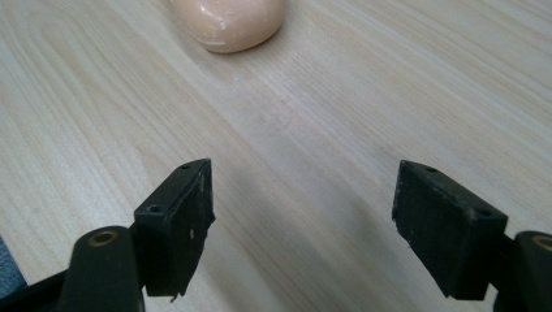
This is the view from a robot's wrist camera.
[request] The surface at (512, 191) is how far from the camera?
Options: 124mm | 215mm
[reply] 124mm
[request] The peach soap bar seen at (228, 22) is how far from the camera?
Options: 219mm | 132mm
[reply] 132mm
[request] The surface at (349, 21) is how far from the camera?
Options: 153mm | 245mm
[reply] 153mm
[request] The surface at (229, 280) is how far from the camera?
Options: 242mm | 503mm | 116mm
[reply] 116mm
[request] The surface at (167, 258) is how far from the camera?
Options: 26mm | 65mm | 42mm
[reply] 65mm
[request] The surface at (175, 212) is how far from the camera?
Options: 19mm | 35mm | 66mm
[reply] 66mm
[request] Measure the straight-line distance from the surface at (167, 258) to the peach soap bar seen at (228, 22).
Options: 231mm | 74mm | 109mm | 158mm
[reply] 109mm
